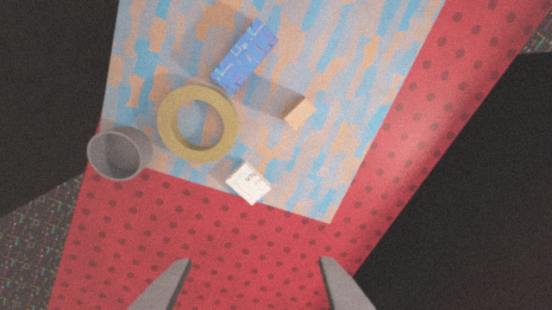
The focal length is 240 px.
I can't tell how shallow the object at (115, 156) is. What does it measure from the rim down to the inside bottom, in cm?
3.3

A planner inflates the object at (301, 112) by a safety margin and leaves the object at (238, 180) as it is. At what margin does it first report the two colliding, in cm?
9.5

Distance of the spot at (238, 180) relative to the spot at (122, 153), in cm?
18.5

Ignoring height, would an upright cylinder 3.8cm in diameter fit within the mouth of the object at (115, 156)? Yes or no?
yes

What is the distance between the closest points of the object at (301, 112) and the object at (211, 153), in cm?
6.6

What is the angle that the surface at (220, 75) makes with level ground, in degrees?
0

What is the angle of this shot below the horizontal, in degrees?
71

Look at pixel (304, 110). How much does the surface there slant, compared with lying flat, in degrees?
0

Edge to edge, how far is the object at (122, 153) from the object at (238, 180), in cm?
12.0

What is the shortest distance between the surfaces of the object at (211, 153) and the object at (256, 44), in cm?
1.1

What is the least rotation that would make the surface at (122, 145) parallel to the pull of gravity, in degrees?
90

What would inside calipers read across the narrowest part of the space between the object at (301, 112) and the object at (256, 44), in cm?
7.1

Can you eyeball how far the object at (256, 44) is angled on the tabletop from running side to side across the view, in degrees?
47

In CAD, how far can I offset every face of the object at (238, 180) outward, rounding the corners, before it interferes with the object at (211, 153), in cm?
3.1

